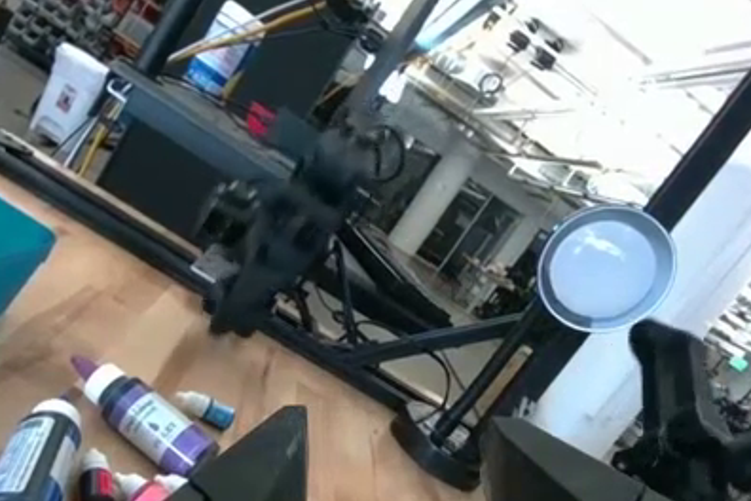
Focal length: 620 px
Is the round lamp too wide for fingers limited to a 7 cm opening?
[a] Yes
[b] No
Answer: a
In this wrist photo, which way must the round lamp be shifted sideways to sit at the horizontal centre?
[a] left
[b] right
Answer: a
